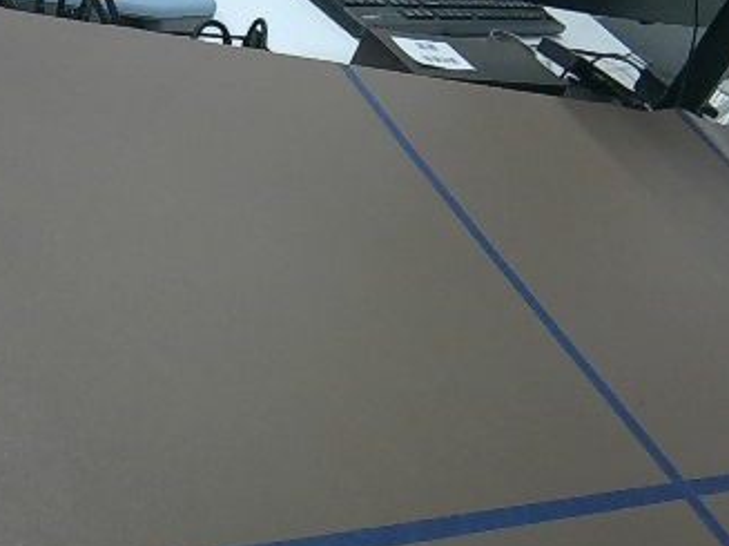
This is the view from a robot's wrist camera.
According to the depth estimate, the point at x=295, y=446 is 44.1 cm from the camera.
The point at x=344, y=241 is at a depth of 58.5 cm.
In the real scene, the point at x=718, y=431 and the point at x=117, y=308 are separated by 35.3 cm, point to point.
